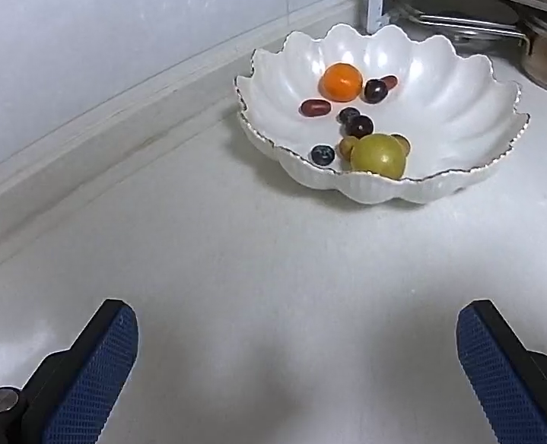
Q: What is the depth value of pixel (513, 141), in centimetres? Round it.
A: 36
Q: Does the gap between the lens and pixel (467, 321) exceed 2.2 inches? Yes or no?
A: yes
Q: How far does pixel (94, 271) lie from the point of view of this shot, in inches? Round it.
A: 14
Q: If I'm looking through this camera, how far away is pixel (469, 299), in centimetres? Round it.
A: 33
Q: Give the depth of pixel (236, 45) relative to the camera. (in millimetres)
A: 529
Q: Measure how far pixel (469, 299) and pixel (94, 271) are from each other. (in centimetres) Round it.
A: 30
